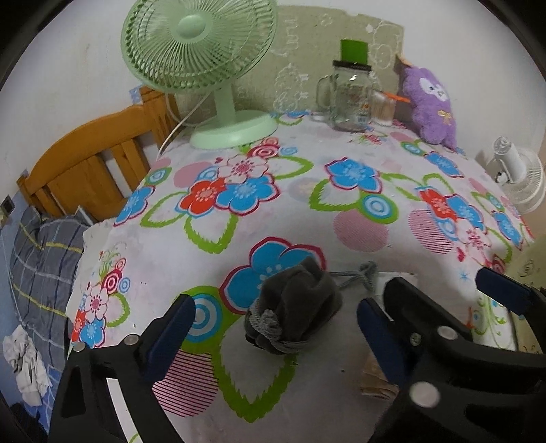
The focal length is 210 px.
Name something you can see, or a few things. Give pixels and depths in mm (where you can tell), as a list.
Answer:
- dark grey drawstring pouch (293,307): 98 mm
- floral tablecloth (273,211): 211 mm
- wooden headboard (92,164)

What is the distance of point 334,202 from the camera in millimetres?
214

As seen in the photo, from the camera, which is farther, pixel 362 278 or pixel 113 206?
pixel 113 206

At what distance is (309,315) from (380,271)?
9.0cm

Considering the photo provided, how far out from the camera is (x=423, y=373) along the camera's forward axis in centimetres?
3.5

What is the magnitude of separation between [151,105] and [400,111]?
0.603 m

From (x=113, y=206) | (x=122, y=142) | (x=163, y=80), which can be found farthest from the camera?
(x=113, y=206)

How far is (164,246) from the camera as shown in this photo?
190 mm

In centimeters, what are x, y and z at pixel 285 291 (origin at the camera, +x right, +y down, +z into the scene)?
(0.5, 2.6, 9.9)

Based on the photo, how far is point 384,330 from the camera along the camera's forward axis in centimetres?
7.0

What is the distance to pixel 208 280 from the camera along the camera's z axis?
0.537ft

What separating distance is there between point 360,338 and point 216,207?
188 mm

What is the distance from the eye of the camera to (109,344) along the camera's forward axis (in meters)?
0.123

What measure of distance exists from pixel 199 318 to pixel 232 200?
0.438 ft

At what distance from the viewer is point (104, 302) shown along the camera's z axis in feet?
0.486

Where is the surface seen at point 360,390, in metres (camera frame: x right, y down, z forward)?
(0.055, 0.099, 0.102)

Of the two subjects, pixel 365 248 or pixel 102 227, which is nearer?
pixel 365 248

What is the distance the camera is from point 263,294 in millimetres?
109
